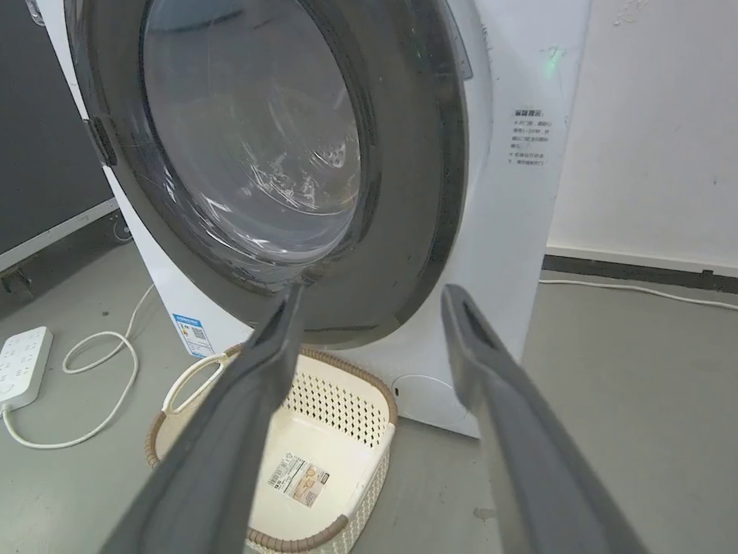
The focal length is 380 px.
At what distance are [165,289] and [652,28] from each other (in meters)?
0.99

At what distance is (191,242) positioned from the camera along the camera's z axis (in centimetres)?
51.4

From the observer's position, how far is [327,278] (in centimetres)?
43.5

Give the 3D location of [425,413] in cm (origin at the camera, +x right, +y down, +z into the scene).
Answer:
(8.8, 21.2, 58.4)

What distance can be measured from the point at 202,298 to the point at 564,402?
0.65 m

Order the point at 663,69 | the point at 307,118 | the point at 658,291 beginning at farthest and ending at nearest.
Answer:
the point at 658,291 → the point at 663,69 → the point at 307,118

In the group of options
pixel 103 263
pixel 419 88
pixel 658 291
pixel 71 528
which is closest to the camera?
pixel 419 88

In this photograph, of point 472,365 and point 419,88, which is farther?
point 419,88

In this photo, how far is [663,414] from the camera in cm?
61.0

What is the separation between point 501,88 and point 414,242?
14.6cm

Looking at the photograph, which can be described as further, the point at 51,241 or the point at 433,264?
the point at 51,241

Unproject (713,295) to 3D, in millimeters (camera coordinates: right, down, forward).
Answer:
(771, 41, 817)

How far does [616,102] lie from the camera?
725mm

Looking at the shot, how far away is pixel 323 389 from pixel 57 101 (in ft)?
3.73

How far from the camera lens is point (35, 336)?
0.88 m

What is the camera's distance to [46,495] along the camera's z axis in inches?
22.51

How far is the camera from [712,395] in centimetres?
62.6

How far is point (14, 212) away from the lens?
3.160ft

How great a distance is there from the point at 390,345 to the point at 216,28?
0.43 m

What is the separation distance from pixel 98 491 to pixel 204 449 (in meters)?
0.72

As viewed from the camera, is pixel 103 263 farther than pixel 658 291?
Yes

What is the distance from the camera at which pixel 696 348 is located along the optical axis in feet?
2.35

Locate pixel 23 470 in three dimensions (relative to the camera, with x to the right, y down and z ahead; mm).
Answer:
(-600, 336, 613)
